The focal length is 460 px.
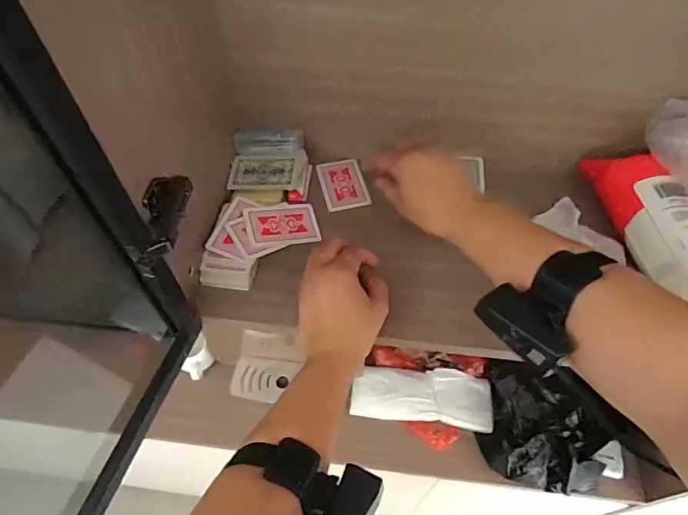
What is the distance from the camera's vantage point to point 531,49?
21.28 inches

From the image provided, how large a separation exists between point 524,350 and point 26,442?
196.9cm

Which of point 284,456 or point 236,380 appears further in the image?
point 236,380

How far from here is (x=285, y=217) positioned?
1.810 feet

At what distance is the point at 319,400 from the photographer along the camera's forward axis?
377 mm

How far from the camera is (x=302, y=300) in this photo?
462 mm

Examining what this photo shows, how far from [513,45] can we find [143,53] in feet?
1.360

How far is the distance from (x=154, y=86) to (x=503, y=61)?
40.5 cm

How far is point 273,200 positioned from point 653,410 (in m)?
0.430

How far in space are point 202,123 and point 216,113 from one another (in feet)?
0.083

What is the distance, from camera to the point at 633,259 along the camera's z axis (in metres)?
0.506

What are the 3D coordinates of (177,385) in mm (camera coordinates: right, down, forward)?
(-327, 252, 907)

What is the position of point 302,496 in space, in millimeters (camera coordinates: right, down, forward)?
(-30, 172, 332)

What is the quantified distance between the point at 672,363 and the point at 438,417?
0.676 metres

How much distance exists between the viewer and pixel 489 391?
902 mm

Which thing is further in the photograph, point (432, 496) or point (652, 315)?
point (432, 496)

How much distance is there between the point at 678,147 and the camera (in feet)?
1.581

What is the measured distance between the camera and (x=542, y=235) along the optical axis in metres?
0.396

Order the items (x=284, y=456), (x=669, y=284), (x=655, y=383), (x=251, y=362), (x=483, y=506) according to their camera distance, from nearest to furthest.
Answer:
(x=655, y=383) < (x=284, y=456) < (x=669, y=284) < (x=251, y=362) < (x=483, y=506)

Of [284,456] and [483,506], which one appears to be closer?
[284,456]

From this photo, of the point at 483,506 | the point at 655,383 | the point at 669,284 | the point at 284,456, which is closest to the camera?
the point at 655,383

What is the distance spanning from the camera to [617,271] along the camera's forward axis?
337 mm

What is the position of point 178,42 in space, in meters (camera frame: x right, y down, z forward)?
(-0.178, -0.233, 0.499)
